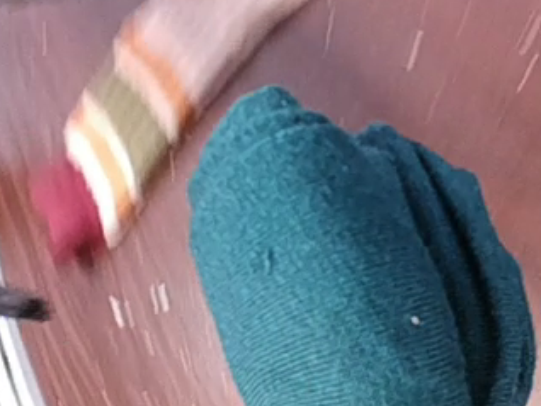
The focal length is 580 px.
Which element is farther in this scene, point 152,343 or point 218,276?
point 152,343

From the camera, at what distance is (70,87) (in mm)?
392

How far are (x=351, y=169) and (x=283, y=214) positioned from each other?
12 mm

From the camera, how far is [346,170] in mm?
79

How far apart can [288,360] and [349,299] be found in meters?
0.012

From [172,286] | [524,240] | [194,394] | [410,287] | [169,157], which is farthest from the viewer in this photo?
[169,157]

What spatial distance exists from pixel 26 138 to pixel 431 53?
0.324 meters

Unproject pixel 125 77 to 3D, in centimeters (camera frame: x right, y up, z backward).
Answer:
(-8.6, 7.1, -32.7)

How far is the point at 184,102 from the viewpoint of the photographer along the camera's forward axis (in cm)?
29.0

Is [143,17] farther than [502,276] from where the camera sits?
Yes

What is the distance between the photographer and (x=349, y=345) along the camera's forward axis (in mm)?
70

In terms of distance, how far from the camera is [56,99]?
40.2cm

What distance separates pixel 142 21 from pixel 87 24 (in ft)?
0.312

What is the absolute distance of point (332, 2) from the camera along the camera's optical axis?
0.839 ft

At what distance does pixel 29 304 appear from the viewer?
0.126m

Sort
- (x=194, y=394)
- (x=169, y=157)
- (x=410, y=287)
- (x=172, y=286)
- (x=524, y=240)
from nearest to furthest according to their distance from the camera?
1. (x=410, y=287)
2. (x=524, y=240)
3. (x=194, y=394)
4. (x=172, y=286)
5. (x=169, y=157)

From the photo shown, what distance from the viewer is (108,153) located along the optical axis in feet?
1.055

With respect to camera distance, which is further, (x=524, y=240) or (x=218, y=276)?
(x=524, y=240)

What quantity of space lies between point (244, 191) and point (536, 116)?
14.3cm

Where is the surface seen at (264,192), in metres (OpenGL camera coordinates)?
(-0.001, 0.001, -0.079)

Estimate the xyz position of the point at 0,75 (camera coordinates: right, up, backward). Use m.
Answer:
(-0.252, 0.110, -0.490)

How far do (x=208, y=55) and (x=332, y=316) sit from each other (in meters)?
0.240

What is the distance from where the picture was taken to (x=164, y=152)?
0.301 metres
